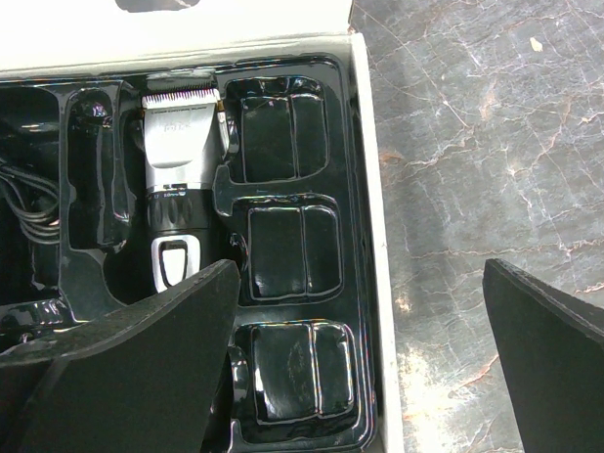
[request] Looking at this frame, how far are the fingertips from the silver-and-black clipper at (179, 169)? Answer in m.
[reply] 0.119 m
